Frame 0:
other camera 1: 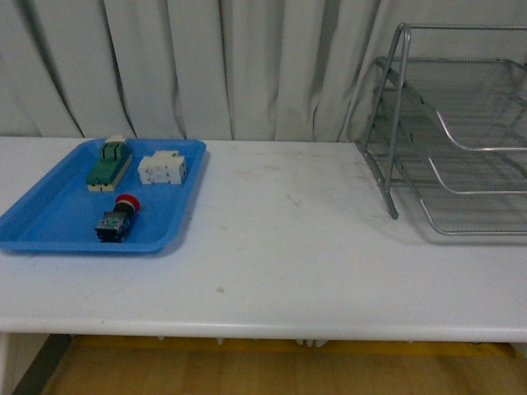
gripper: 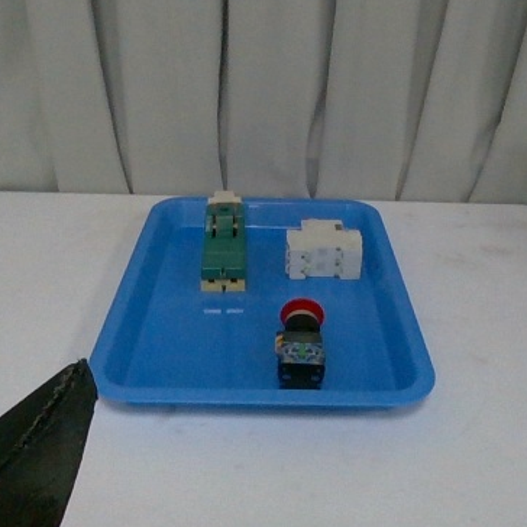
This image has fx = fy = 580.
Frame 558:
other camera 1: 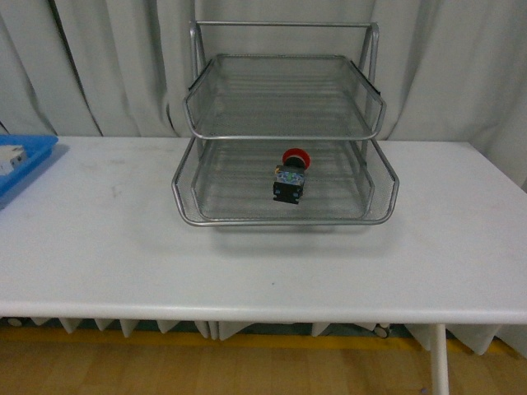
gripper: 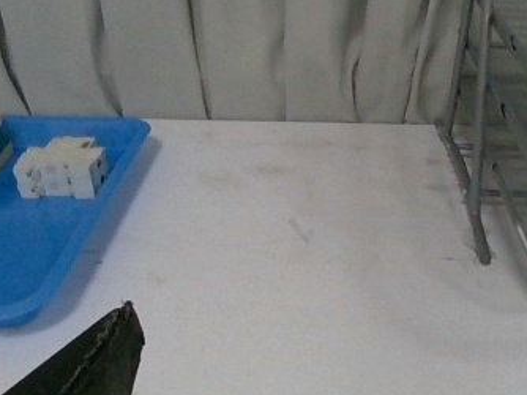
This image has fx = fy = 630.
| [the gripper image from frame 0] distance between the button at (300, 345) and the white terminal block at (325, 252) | 14 cm. |
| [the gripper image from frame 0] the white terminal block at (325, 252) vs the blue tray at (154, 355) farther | The white terminal block. |
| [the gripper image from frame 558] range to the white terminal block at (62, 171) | 59 cm. |
